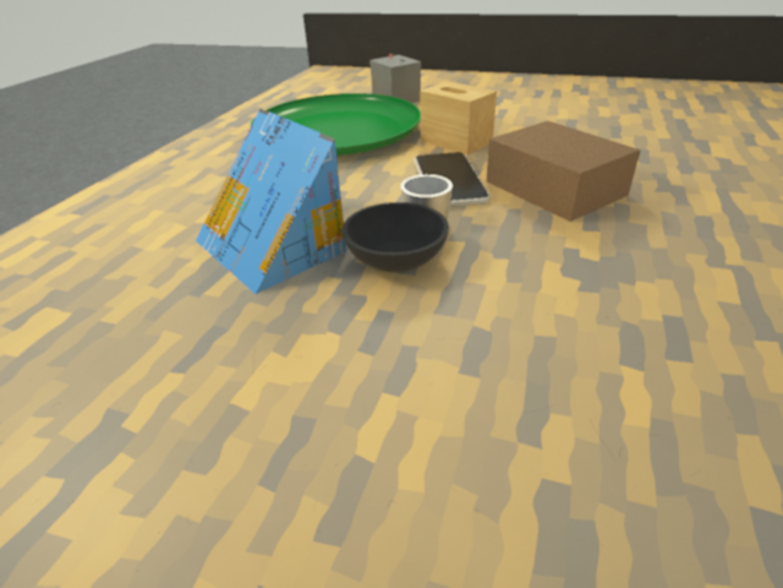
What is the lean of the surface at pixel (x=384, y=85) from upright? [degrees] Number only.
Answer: 0
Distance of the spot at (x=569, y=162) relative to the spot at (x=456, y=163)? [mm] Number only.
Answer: 165
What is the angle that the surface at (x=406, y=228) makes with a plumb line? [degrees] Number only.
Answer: 41
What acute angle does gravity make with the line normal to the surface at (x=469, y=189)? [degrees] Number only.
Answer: 0
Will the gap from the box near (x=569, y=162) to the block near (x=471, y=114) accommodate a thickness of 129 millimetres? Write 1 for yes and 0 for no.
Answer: 0
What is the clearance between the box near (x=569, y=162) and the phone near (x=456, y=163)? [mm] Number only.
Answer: 9
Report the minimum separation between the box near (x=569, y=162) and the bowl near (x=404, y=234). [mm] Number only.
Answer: 136
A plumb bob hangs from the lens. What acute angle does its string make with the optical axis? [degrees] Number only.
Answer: 53
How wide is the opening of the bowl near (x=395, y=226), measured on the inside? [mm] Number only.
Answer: 92
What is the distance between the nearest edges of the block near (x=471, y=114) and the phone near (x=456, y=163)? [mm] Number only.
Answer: 11
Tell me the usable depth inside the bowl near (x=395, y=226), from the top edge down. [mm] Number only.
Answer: 32
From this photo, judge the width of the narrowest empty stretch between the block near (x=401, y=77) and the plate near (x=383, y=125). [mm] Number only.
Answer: 13
